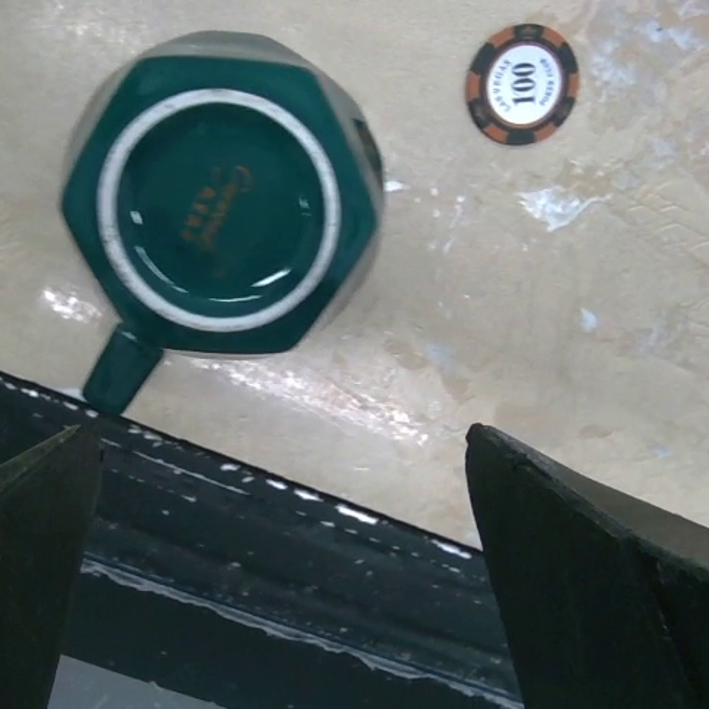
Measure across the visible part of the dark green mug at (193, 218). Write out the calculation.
True size ≈ 6.2 cm
Edge pixels: (71, 233), (383, 197)
Size in pixels = √((383 − 71)² + (233 − 197)²) = 314 px
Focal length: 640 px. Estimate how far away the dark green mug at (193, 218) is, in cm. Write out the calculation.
Depth = focal length × true size ÷ size in pixels = 640 × 6.2 ÷ 314 = 12.6 cm
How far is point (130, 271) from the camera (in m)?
0.125
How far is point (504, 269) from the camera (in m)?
0.245
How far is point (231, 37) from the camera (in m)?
0.216
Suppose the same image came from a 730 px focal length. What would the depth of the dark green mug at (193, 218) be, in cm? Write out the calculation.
Depth = focal length × true size ÷ size in pixels = 730 × 6.2 ÷ 314 = 14.4 cm
